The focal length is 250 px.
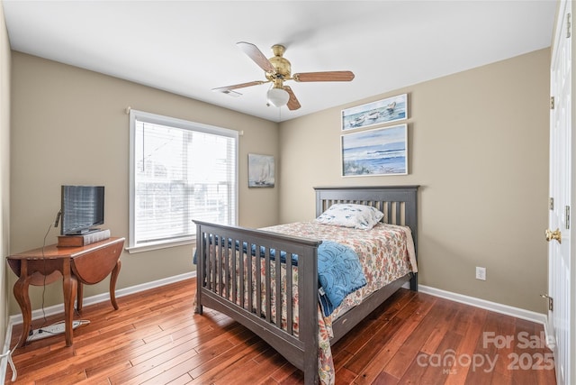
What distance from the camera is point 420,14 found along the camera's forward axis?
5.75 ft

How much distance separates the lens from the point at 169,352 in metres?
1.80

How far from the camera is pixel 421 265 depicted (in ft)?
9.29

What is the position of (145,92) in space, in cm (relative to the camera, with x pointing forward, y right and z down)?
(293, -165, -116)

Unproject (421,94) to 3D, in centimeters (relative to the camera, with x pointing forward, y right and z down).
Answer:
(283, 150, -110)

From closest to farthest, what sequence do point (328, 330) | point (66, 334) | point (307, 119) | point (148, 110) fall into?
point (328, 330), point (66, 334), point (148, 110), point (307, 119)

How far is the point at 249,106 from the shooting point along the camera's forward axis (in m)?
3.64

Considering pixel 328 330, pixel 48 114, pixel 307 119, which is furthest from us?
pixel 307 119

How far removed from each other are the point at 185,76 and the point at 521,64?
126 inches

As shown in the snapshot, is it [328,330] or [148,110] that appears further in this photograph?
[148,110]

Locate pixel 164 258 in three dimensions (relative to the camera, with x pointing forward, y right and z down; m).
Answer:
(3.07, -1.50, 0.80)

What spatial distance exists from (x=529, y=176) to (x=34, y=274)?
4104 mm

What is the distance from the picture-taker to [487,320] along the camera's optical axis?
7.26 ft

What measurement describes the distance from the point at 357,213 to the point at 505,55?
1968 mm

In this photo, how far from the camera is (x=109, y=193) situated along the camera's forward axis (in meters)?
2.67

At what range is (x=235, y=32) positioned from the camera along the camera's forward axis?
76.7 inches

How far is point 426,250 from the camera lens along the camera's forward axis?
2803 mm

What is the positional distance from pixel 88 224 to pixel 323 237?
7.02 ft

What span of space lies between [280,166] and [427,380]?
3.46 meters

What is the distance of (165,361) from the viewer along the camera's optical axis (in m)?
1.71

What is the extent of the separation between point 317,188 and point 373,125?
1166mm

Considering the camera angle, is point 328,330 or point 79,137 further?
point 79,137

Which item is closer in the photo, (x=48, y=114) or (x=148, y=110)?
(x=48, y=114)
